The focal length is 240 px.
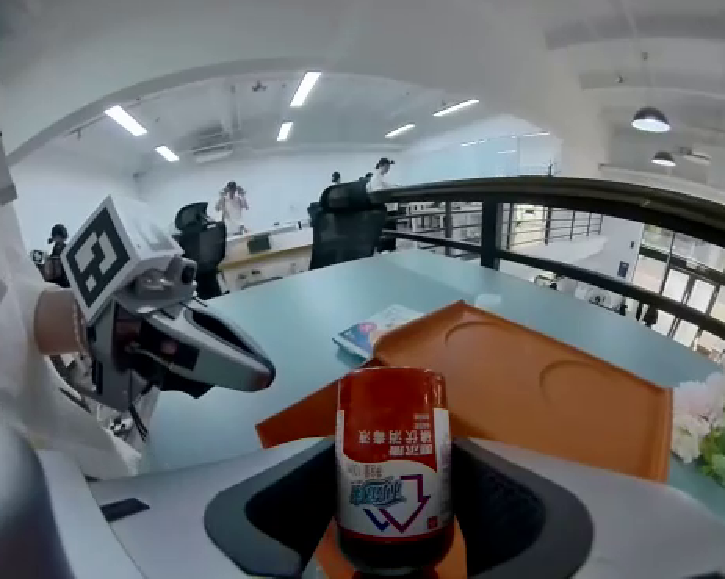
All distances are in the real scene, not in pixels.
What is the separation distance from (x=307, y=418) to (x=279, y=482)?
144 mm

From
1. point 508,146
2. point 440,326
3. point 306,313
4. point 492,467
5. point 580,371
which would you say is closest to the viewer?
point 492,467

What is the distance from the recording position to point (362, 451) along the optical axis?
79mm

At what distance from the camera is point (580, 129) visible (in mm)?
2617

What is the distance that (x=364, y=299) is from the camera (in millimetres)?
526

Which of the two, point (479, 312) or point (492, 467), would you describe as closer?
point (492, 467)

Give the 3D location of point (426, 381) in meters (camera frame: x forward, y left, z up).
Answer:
(0.094, -0.027, -0.039)

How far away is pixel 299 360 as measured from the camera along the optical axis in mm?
341

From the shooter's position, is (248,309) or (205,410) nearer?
(205,410)

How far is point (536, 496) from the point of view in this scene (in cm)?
3.8

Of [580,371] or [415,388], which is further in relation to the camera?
[580,371]

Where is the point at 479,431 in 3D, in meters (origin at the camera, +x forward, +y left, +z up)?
(0.127, -0.077, -0.094)

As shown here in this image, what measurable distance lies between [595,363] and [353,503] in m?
0.225

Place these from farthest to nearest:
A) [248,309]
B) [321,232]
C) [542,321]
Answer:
[321,232] → [248,309] → [542,321]

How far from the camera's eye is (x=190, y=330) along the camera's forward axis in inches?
6.20

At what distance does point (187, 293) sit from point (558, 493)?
0.271 metres

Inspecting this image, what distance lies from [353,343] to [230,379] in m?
0.193

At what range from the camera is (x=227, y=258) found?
4.328 ft

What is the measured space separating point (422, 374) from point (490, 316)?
189 mm

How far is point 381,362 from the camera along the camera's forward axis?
22.0 centimetres

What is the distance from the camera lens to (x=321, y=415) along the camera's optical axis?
7.90 inches

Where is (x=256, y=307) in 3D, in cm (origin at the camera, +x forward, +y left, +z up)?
(57.2, 26.3, -4.0)

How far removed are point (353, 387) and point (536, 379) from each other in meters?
0.158
